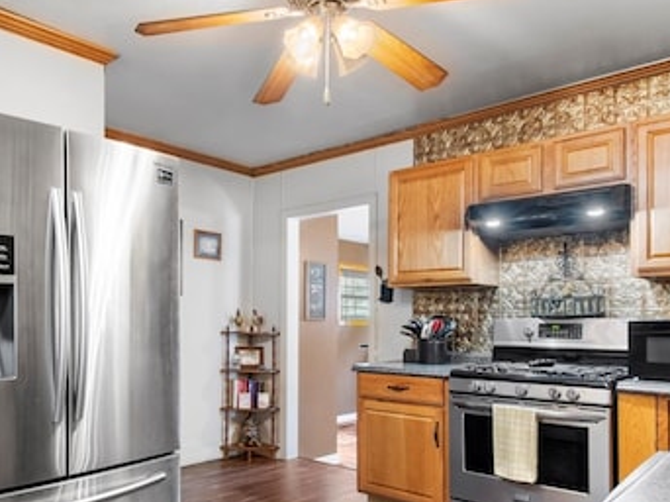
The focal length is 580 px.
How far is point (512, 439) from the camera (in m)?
2.898
